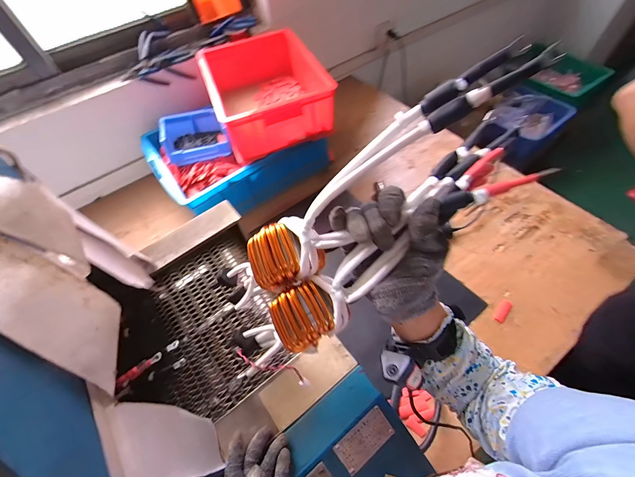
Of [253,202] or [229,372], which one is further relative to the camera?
[253,202]

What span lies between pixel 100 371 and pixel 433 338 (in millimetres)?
314

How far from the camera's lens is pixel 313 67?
79.7 centimetres

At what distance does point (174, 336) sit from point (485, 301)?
0.711 metres

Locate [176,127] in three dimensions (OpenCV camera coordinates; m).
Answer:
(-0.437, -0.342, 0.894)

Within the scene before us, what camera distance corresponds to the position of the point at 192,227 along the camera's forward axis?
2.066 ft

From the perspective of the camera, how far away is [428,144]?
104.2 cm

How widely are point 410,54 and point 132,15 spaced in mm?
996

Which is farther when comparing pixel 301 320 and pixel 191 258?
pixel 191 258

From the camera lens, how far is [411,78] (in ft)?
4.189

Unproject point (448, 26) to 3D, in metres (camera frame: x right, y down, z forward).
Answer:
(0.647, -1.046, 1.425)

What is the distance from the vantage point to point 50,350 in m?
0.221

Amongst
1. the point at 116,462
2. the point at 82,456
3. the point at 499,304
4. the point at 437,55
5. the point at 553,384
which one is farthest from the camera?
the point at 437,55

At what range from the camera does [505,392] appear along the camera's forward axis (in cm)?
29.6

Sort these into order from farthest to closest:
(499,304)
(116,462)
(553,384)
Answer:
1. (499,304)
2. (553,384)
3. (116,462)

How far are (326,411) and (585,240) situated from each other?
0.894 metres

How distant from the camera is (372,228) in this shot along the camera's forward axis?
9.95 inches

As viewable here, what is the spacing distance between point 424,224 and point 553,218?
883 millimetres

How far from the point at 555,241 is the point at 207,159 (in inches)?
40.40

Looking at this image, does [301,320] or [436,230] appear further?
[301,320]

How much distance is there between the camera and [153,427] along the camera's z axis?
0.287m

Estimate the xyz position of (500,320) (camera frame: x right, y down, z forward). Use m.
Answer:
(0.435, 0.194, 0.685)

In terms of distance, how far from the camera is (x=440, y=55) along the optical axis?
1.144 meters
